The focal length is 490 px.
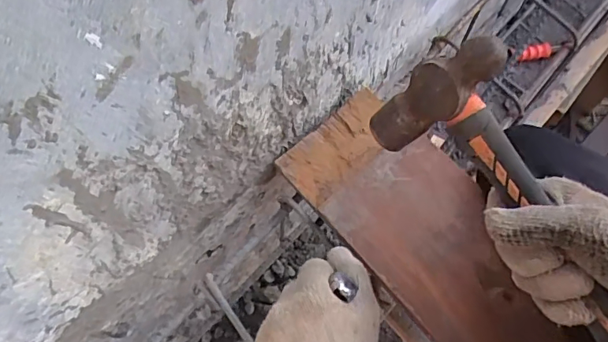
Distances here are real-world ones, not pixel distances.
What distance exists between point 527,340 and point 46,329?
1.386ft

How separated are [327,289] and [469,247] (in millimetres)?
171

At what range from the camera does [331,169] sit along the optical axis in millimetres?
536

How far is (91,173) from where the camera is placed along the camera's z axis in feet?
1.136

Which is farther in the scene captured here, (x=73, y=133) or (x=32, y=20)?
(x=73, y=133)

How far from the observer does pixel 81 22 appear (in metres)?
0.262

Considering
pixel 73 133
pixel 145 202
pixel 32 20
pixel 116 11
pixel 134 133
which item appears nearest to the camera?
pixel 32 20

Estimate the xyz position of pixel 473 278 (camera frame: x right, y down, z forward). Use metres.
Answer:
(0.164, 0.103, 0.465)

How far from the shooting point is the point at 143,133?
36.0 cm

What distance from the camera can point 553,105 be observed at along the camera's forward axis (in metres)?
0.979

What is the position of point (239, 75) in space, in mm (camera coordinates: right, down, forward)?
(-52, -78, 398)

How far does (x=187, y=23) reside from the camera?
1.043 feet

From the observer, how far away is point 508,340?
1.468ft

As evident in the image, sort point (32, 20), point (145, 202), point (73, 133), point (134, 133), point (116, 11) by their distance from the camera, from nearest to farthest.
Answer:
point (32, 20) → point (116, 11) → point (73, 133) → point (134, 133) → point (145, 202)

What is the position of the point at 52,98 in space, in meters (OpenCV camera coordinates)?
(-0.138, -0.040, 0.282)

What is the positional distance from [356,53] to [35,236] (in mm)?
350

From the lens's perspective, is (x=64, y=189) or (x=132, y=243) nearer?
(x=64, y=189)

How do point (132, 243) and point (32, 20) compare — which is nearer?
point (32, 20)

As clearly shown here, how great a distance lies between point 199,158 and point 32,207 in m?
0.138

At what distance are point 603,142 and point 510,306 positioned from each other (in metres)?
1.997

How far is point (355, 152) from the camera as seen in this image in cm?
54.2

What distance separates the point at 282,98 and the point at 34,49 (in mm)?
250

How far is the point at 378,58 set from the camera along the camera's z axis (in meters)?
0.595
